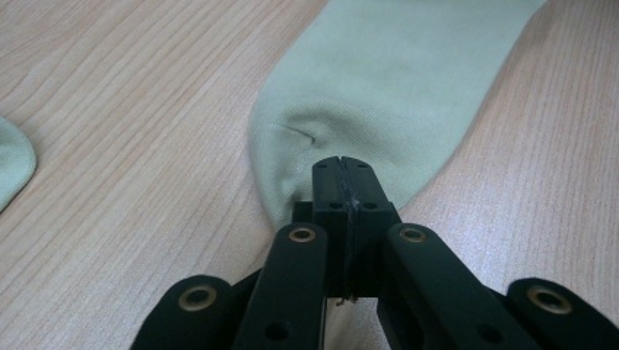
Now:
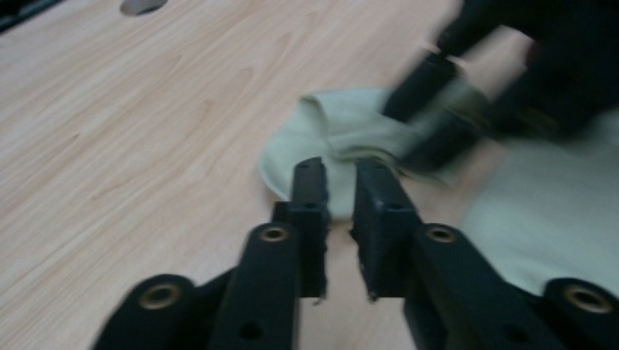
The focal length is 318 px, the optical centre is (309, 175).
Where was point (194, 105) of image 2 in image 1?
out of view
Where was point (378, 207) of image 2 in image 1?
on the gripper
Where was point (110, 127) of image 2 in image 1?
out of view
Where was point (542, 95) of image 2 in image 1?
moved
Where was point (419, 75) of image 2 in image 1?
moved
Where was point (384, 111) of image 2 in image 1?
moved
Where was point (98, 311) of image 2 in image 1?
out of view
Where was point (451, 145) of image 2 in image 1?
moved
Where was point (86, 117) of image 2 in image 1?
out of view
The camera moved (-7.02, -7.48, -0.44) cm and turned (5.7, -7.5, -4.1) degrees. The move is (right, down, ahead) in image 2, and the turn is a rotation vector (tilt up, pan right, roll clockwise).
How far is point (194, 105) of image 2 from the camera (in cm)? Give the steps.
Match in image 1: out of view, so can't triangulate
Depth ≈ 23.1 cm
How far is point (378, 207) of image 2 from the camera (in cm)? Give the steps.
Match in image 1: it moves with the camera, so can't triangulate
Depth ≈ 7.8 cm
